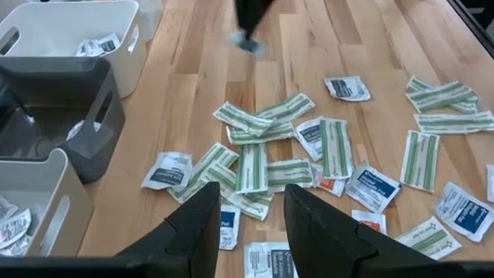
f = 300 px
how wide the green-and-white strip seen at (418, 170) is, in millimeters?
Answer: roughly 35 mm
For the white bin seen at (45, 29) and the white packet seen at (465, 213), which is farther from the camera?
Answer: the white bin
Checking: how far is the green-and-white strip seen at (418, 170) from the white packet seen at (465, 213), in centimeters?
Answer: roughly 6.0 cm
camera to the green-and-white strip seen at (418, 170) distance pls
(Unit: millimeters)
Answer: roughly 336 mm
